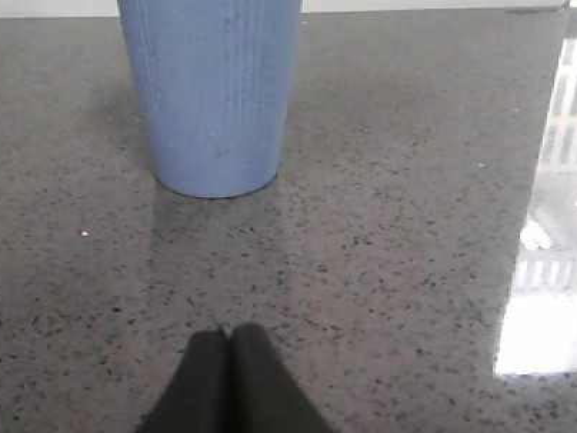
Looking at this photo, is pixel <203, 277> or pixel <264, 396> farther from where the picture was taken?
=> pixel <203, 277>
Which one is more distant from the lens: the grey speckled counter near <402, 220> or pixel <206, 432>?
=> the grey speckled counter near <402, 220>
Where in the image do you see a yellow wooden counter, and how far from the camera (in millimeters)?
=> I don't see a yellow wooden counter.
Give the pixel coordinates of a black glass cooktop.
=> I can't find the black glass cooktop in this picture.
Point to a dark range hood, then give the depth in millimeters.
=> I can't tell, because I don't see any dark range hood.
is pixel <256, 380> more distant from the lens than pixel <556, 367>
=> nope
